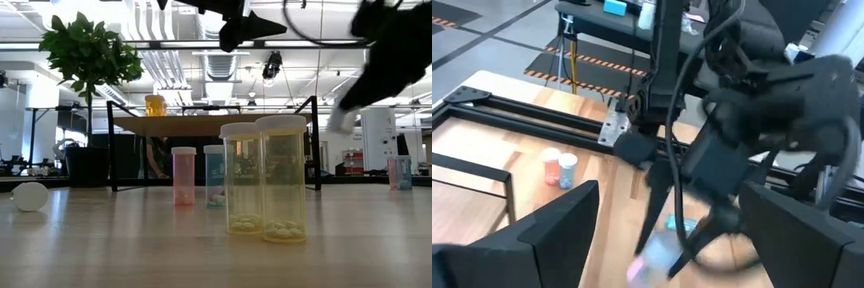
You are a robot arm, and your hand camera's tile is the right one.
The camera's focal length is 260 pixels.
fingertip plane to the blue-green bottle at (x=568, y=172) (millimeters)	269
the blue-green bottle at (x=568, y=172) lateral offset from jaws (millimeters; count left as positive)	134
